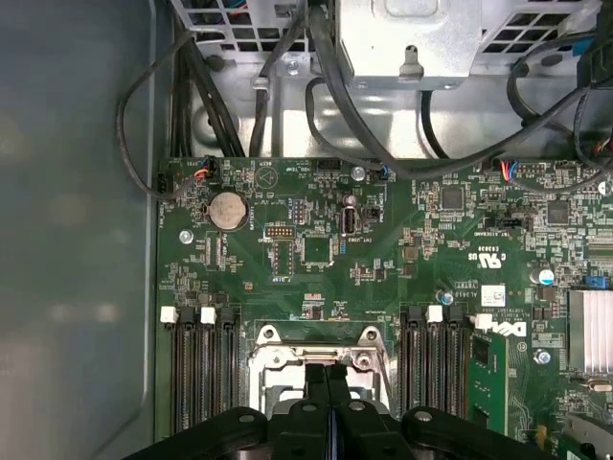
- Which is nearer to the camera, would you say: the surface at column 44, row 287 or the surface at column 360, row 284?
(A) the surface at column 44, row 287 (B) the surface at column 360, row 284
- A
- Quick one: depth of the surface at column 147, row 252?
(A) 203 mm (B) 53 mm (C) 103 mm (D) 398 mm
- A
- Depth of the surface at column 127, row 249 from the viewer?
(A) 50 mm (B) 96 mm (C) 183 mm (D) 26 mm
- C
- What's the depth of the surface at column 92, row 320 in this frame?
(A) 153 mm (B) 337 mm
- A
- What's the depth to the surface at column 498, row 27?
(A) 190 mm (B) 590 mm (C) 335 mm
- A
- Tell me if the surface at column 321, row 137 is beyond 330 mm from the camera.
(A) No (B) Yes
- A
- How far would I have to move to get from the surface at column 321, row 137 to the surface at column 360, row 284 in a straight line?
(A) 52 mm (B) 145 mm (C) 87 mm
- C
- How far from the surface at column 147, row 252 is the surface at column 92, row 320?
(A) 97 mm (B) 56 mm (C) 32 mm
- B
